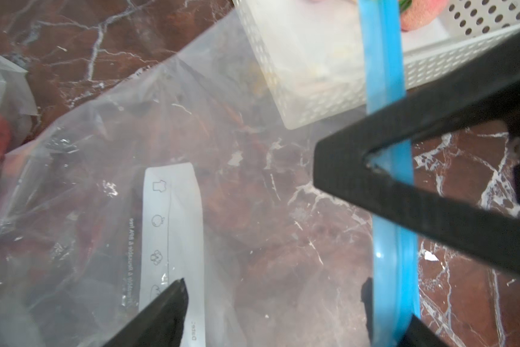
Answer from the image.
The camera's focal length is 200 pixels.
Is the white basket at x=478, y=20 still farther away than 10 centimetres along the line the tool tip is pointing?
yes
Sideways distance, fingertips to the white basket?
right: 29.3 centimetres
In the gripper frame, how far must I translate up or down so I'm aligned with the white basket?
up: 14.2 centimetres
